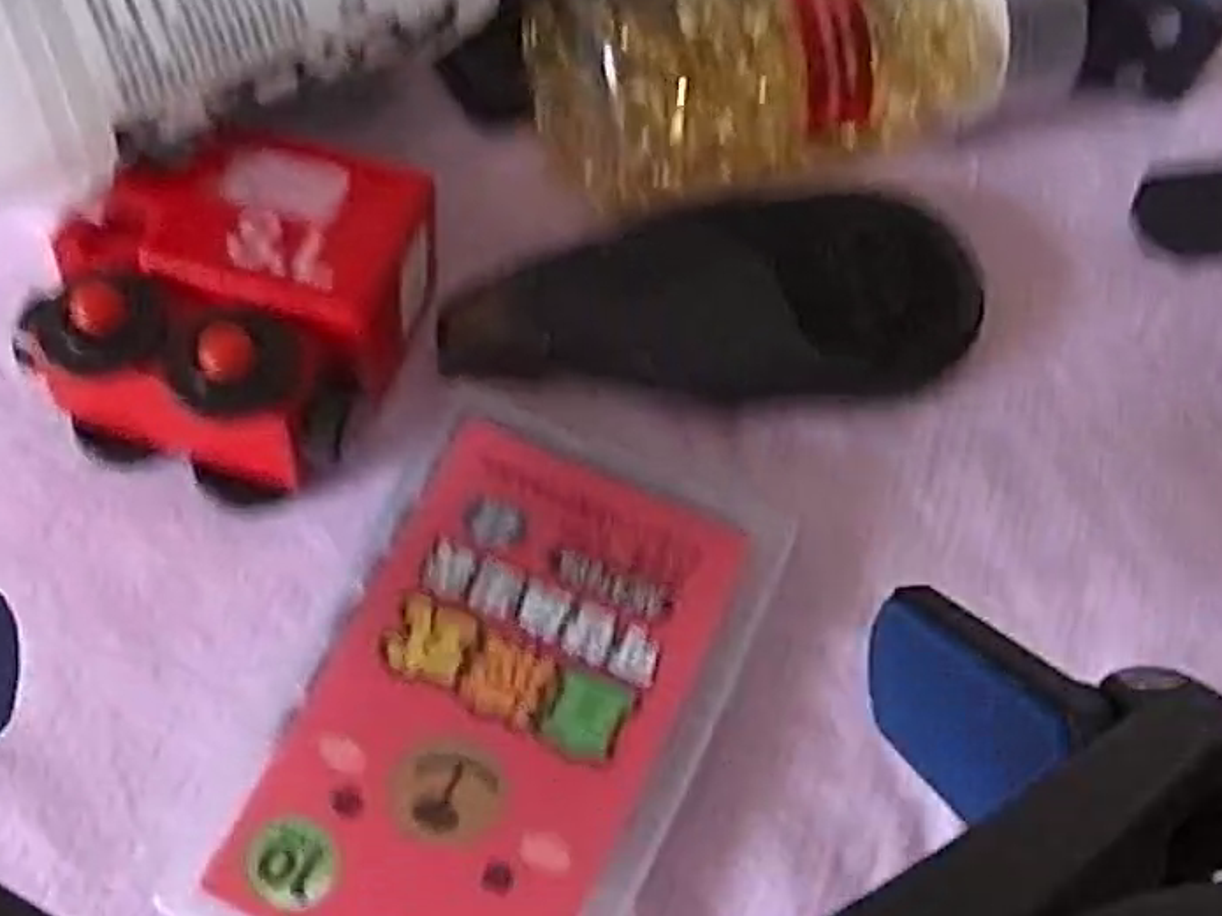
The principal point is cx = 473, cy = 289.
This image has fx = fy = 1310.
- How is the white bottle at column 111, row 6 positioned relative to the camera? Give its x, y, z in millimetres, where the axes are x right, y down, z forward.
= (-44, -38, 171)
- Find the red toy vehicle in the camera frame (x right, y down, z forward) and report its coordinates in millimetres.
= (-26, 1, 179)
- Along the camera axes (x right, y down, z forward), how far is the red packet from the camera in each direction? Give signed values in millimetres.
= (4, 63, 157)
